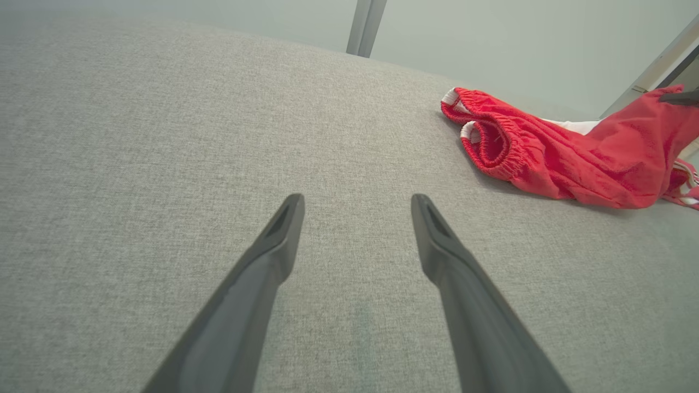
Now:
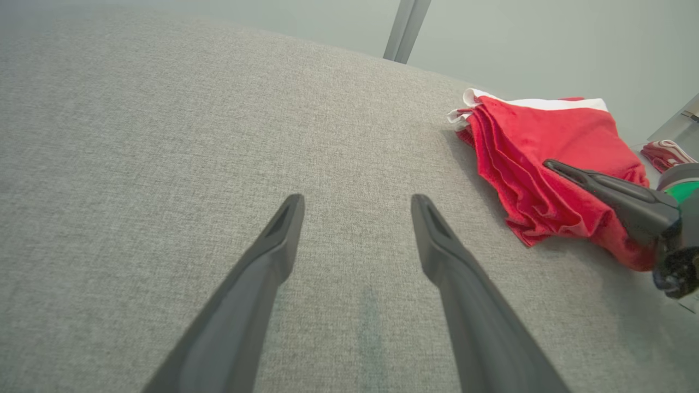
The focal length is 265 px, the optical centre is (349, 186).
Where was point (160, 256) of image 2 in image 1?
[127, 262]
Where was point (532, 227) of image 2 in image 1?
moved
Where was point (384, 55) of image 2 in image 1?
[347, 50]
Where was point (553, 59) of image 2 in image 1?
[508, 46]
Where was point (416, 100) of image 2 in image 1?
[374, 95]
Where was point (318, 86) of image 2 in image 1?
[276, 86]
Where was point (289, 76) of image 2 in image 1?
[247, 78]
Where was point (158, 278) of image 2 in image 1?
[126, 283]
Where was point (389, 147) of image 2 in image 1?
[346, 141]
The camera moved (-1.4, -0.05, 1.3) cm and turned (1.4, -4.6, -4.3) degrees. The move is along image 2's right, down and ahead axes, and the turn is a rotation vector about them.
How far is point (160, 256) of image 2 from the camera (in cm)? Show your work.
In image 1: (127, 262)
Lens distortion: too large to triangulate
Depth by eye ≈ 12.9 cm
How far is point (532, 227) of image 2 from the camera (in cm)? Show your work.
In image 1: it moved, so can't triangulate
Depth by eye ≈ 18.9 cm
